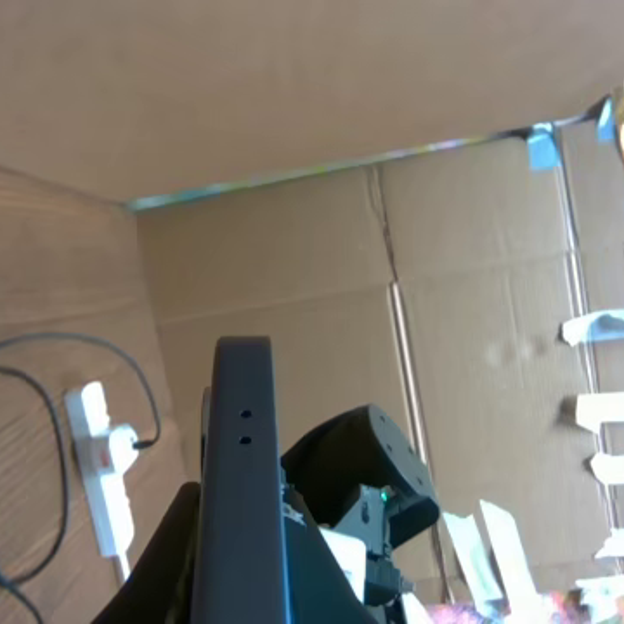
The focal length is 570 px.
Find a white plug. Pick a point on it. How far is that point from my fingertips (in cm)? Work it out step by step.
Where the fingertips would meet: pixel (243, 512), depth ≈ 9.5 cm
White plug: pixel (106, 451), depth ≈ 64.1 cm
Forward = object depth − fingertip depth = 64.1 − 9.5 = 54.6 cm
Right of the fingertips ≈ -16.2 cm
Down from the fingertips ≈ 12.4 cm
Straight-line distance = √(forward² + right² + down²) = √(54.6² + (-16.2)² + 12.4²) = 58.3 cm
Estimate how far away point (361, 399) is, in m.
1.020
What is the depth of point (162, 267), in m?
1.043
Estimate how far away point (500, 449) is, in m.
1.000
